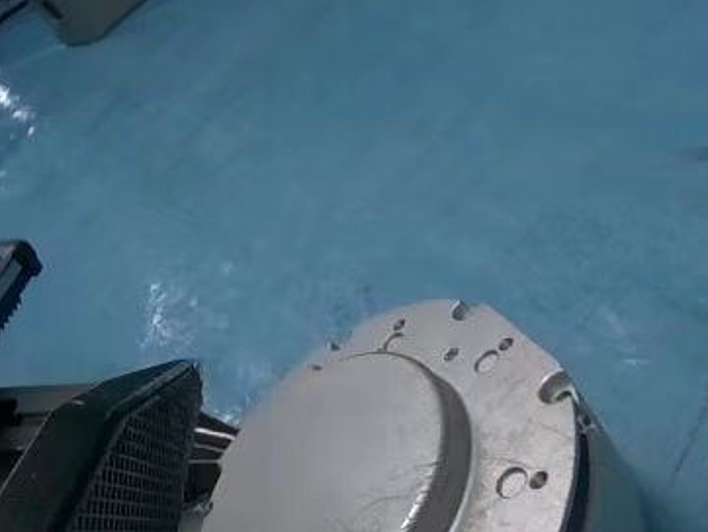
Q1. Is pixel [229, 527] less than 81 mm away from where the picture was taken? Write 1 for yes and 0 for no.
A1. 0

Q2. is pixel [229, 476] behind pixel [489, 456] depth-wise
Write 1 for yes and 0 for no.
A2. 1

Q3. I want to know how far pixel [229, 527] is from pixel [51, 486].
A3. 78 mm

Q4. What's the z-distance of pixel [51, 486] from the camera?
A4. 68 mm

